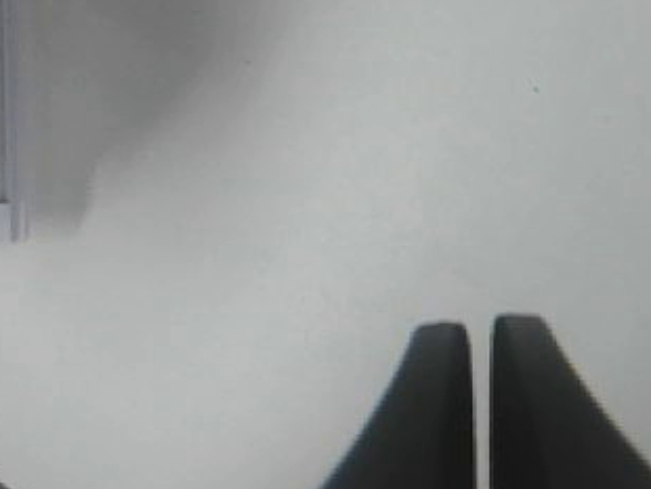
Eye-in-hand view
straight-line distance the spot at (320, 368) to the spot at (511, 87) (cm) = 8
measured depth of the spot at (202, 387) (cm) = 28
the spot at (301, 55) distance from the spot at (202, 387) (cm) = 9
